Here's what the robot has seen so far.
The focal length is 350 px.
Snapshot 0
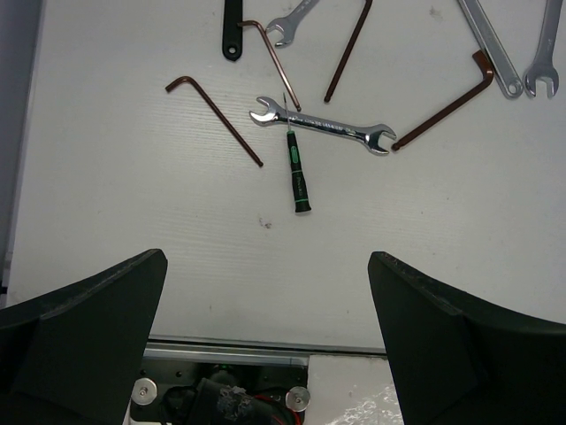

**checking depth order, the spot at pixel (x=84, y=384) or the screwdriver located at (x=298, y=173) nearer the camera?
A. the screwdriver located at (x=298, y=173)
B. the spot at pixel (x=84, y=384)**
B

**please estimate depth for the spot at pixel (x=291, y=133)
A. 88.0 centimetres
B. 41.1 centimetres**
B

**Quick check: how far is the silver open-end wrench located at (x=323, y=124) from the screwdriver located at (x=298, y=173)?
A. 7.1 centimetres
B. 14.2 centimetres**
A

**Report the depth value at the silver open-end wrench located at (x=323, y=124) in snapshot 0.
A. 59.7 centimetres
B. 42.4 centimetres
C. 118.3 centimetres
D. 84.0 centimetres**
B

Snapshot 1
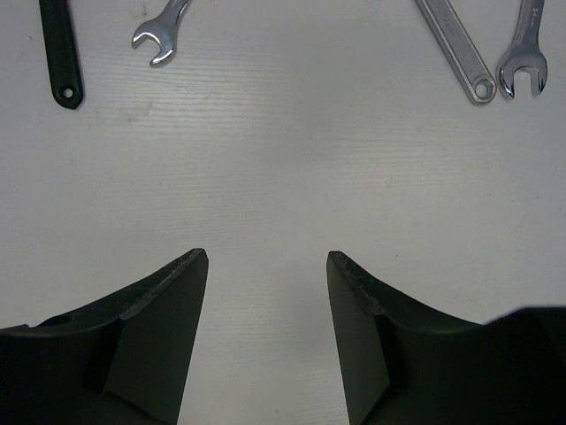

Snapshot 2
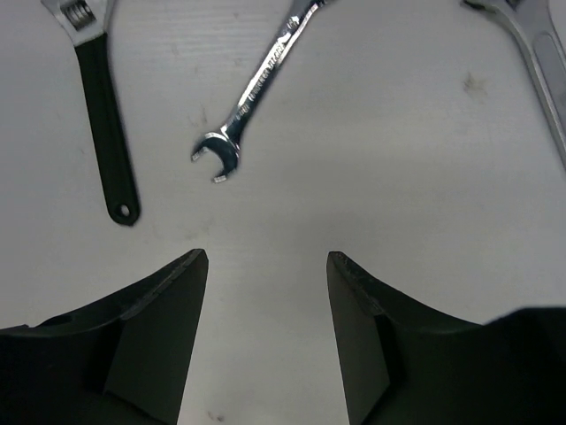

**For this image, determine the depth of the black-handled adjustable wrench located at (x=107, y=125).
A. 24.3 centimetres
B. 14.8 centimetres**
A

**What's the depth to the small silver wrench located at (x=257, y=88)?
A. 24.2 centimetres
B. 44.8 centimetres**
A

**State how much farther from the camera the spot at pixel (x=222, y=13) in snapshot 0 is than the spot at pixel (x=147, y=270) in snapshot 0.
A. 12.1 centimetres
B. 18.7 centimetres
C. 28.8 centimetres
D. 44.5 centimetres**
C

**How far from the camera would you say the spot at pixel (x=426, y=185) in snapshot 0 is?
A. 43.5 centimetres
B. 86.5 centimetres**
A

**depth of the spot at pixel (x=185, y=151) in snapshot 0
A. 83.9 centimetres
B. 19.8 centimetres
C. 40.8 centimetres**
C

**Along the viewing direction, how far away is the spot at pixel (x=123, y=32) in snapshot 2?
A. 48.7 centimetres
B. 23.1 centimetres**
B

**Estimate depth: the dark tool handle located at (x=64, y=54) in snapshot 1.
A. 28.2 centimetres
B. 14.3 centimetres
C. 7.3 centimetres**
A

